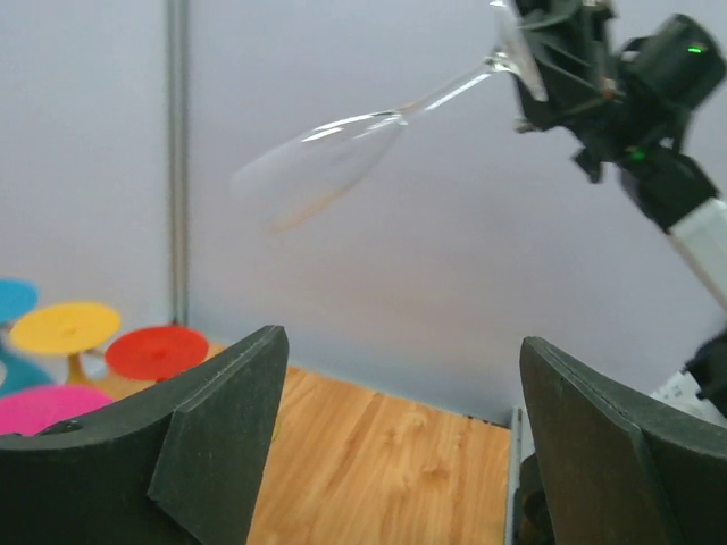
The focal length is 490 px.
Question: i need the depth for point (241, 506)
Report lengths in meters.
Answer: 0.113m.

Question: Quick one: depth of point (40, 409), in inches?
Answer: 12.6in.

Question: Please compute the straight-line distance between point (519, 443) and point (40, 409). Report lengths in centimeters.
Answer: 74.1cm.

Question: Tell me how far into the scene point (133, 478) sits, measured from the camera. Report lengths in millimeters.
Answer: 69mm.

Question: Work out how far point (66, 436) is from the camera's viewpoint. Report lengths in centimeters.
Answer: 6.9cm.

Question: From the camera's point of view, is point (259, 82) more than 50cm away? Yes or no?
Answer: Yes.

